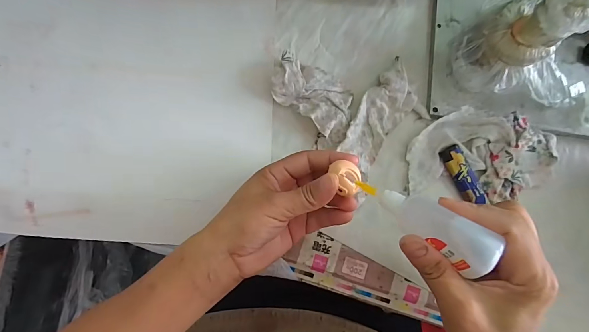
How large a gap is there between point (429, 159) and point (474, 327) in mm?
170

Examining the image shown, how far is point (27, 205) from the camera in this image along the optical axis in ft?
0.993

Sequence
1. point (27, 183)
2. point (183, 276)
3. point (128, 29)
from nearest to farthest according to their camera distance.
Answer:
point (183, 276), point (27, 183), point (128, 29)

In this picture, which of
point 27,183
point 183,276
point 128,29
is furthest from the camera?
point 128,29

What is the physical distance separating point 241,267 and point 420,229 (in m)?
0.141

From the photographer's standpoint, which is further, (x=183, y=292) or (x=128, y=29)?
(x=128, y=29)

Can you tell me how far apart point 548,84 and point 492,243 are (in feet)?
0.741

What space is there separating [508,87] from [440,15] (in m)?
0.106

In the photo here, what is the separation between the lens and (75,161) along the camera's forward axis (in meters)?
0.307

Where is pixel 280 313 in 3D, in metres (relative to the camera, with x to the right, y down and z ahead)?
(-0.016, 0.171, 0.363)

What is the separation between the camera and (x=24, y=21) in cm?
31.8

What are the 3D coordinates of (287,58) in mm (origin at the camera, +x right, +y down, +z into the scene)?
(-8, -113, 329)

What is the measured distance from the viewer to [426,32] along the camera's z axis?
0.353 metres

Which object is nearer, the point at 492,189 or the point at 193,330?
the point at 492,189

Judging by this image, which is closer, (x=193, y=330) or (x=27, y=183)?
(x=27, y=183)

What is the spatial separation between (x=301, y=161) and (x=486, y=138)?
0.636 ft

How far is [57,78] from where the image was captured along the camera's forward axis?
0.317m

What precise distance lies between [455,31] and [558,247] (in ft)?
0.830

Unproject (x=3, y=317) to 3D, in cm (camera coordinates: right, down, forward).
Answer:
(-43.6, 22.7, 47.0)

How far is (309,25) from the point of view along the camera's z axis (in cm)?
34.4

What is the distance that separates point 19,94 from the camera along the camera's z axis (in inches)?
12.19

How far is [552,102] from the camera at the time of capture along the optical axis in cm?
32.4

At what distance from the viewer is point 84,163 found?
1.012 feet
